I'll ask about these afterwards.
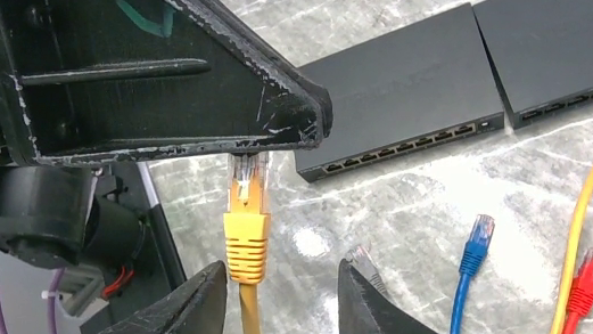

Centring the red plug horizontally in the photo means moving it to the left.
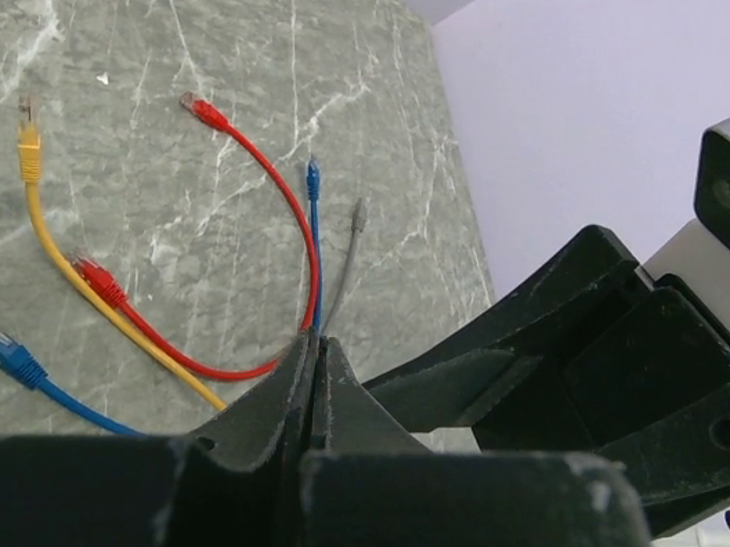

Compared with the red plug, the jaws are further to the right in the image.
